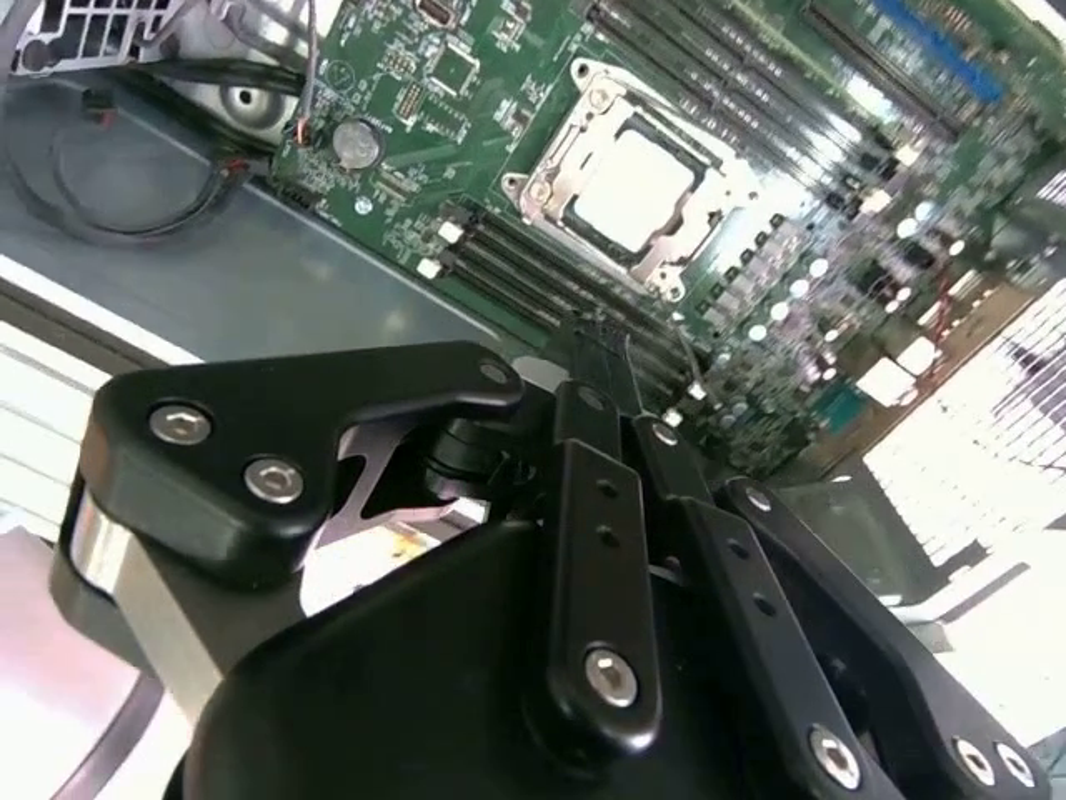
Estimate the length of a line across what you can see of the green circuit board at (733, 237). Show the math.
Physical span ≈ 29.5 cm
Endpoints: (350, 237), (985, 237)
Span in the image = 985 - 350 = 635 px
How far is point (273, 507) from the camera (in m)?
0.071
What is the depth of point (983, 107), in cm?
26.9
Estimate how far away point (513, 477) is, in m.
0.113
